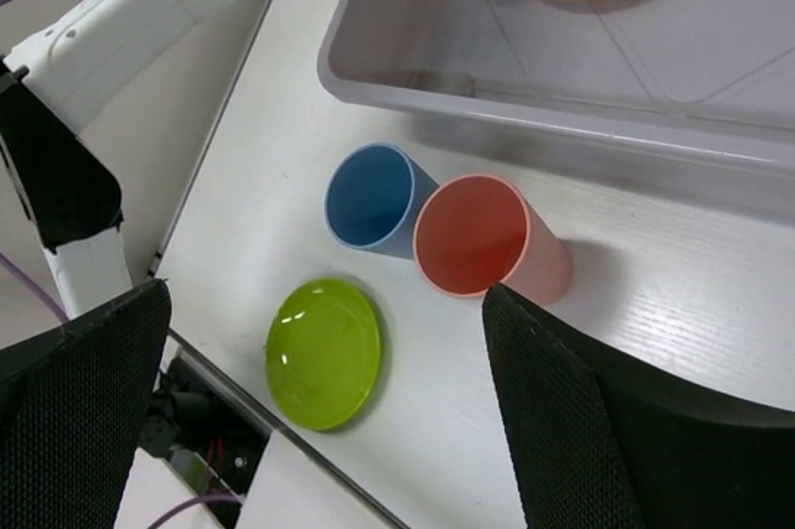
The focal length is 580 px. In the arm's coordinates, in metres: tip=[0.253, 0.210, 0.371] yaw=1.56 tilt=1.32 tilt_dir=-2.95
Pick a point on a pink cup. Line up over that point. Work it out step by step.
Pink cup: at (478, 236)
Where the gripper would land: (652, 392)
Offset right in the picture ≈ -0.091 m
Offset up in the picture ≈ 0.119 m
Picture right, in the arm's axes = (cos(yaw), sin(yaw)) = (cos(1.56), sin(1.56)) = (0.011, 1.000)
Picture up, in the arm's axes = (-sin(yaw), cos(yaw)) = (-1.000, 0.011)
Move = offset right × picture right + offset up × picture up = -0.091 × (0.011, 1.000) + 0.119 × (-1.000, 0.011) = (-0.120, -0.090) m
New position = tip + move = (0.253, 0.210) + (-0.120, -0.090) = (0.133, 0.120) m
Length of the move = √((-0.120)² + (-0.090)²) = 0.150 m
Lined up before the move (within 0.02 m)? 0.150 ≥ 0.02, so no
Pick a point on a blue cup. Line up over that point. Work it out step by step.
Blue cup: at (379, 189)
Where the gripper would land: (652, 392)
Offset right in the picture ≈ -0.169 m
Offset up in the picture ≈ 0.173 m
Picture right, in the arm's axes = (cos(yaw), sin(yaw)) = (cos(1.56), sin(1.56)) = (0.011, 1.000)
Picture up, in the arm's axes = (-sin(yaw), cos(yaw)) = (-1.000, 0.011)
Move = offset right × picture right + offset up × picture up = -0.169 × (0.011, 1.000) + 0.173 × (-1.000, 0.011) = (-0.175, -0.167) m
New position = tip + move = (0.253, 0.210) + (-0.175, -0.167) = (0.078, 0.043) m
Length of the move = √((-0.175)² + (-0.167)²) = 0.242 m
Lined up before the move (within 0.02 m)? 0.242 ≥ 0.02, so no
